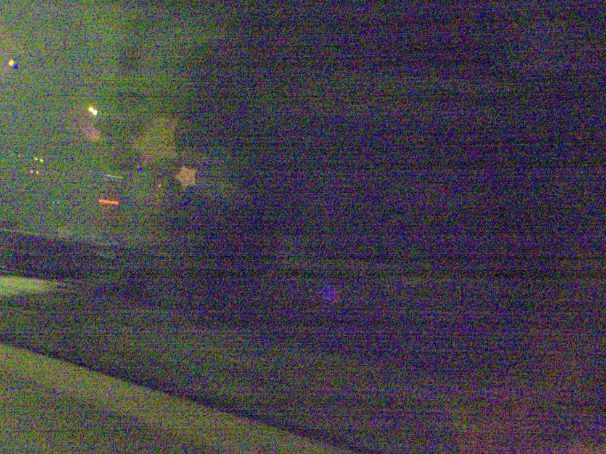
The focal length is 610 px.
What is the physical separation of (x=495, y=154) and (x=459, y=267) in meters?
2.15

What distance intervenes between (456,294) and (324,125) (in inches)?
160

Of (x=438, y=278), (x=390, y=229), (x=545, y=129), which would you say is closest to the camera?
(x=545, y=129)

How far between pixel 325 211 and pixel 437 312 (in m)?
2.84

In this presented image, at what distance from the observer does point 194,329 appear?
6.96 m

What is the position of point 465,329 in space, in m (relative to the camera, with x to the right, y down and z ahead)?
(3.00, 1.85, 11.82)

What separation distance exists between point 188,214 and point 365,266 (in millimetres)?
3067

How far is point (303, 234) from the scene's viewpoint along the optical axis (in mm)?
12301

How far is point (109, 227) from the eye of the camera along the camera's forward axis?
12228 mm

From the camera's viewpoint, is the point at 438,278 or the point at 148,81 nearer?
the point at 148,81

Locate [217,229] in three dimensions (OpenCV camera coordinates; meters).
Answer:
(-1.22, 0.04, 8.49)

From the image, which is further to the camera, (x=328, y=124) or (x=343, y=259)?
(x=328, y=124)

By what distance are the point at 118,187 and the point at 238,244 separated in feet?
16.5

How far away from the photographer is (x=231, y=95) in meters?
5.96

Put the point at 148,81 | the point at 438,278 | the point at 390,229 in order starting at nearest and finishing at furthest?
1. the point at 148,81
2. the point at 438,278
3. the point at 390,229

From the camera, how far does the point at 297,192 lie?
12.4m

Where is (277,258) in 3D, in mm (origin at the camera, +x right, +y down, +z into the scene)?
(-435, 506, 10152)

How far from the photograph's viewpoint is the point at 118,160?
600 centimetres

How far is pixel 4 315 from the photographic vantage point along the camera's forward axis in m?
6.80

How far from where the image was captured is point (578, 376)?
5911 millimetres

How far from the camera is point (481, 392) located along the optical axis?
610 centimetres

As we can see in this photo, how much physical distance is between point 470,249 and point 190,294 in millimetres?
5980

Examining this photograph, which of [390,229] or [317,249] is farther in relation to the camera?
[390,229]
